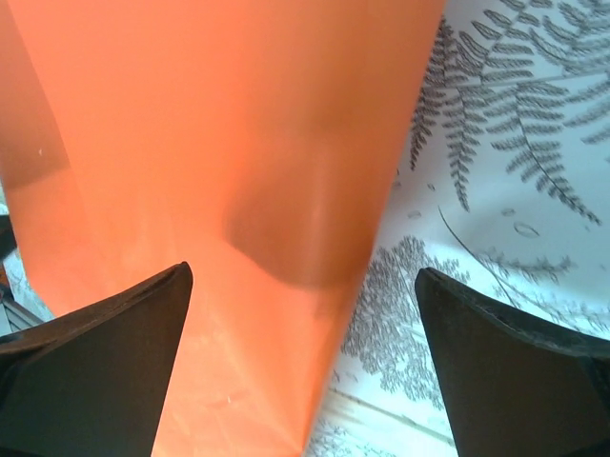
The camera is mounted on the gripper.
**Question:** Straight-line distance, gripper fingertips to the bright orange paper at pixel (223,137)? (Unit: centimeters) Answer in a sentence.
**Answer:** The gap from the gripper tips to the bright orange paper at pixel (223,137) is around 8.0 centimetres.

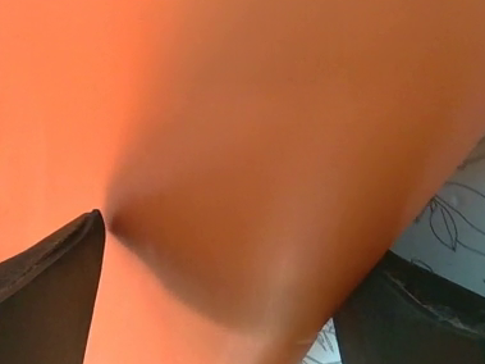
**Question:** Straight-line distance, gripper fingertips to the bright orange paper at pixel (242,55)? (Unit: centimeters) Answer in a sentence.
**Answer:** The gap from the gripper tips to the bright orange paper at pixel (242,55) is around 5.8 centimetres.

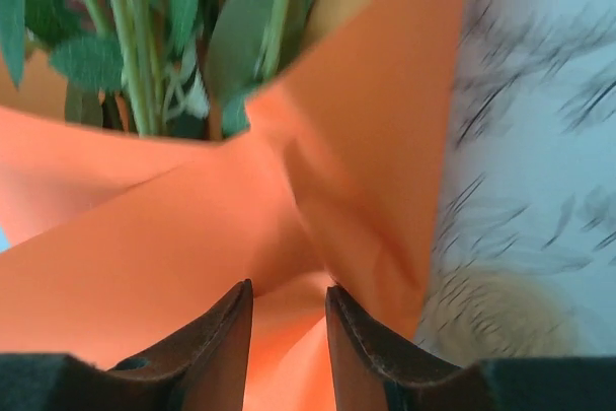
**Question:** Straight-line distance, gripper fingertips to the bright orange paper at pixel (319,197)? (Unit: centimeters) Answer in a sentence.
**Answer:** The gap from the gripper tips to the bright orange paper at pixel (319,197) is around 4.2 centimetres.

